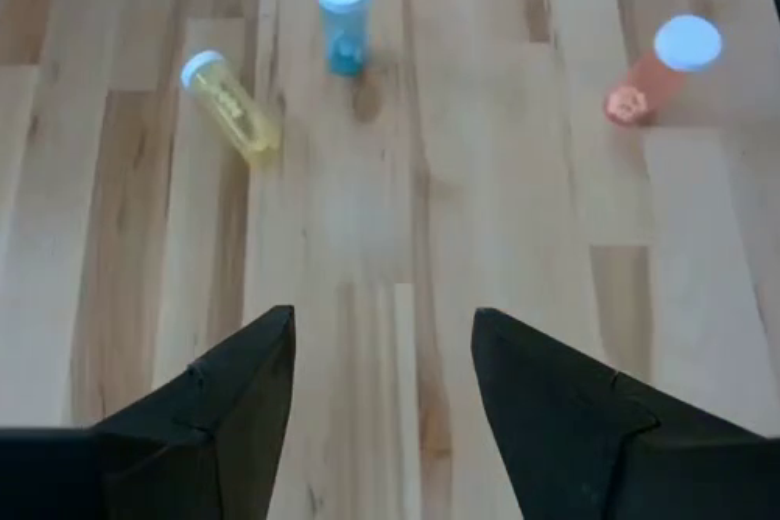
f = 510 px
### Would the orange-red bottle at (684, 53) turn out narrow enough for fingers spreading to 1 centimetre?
no

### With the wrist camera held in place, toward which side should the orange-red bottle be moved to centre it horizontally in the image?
left

